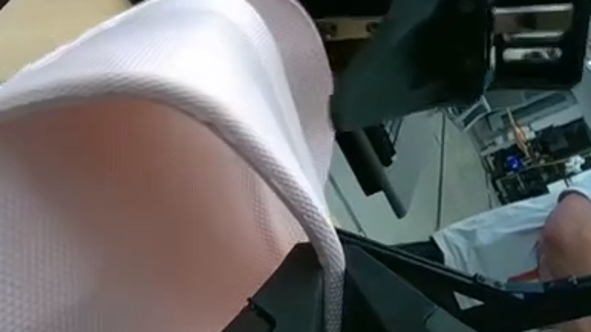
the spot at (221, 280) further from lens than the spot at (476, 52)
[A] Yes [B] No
B
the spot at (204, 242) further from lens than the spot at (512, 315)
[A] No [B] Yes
A
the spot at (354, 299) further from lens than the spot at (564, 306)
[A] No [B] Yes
A
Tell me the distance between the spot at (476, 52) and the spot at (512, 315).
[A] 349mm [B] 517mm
B
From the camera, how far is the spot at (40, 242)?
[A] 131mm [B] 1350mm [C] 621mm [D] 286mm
A
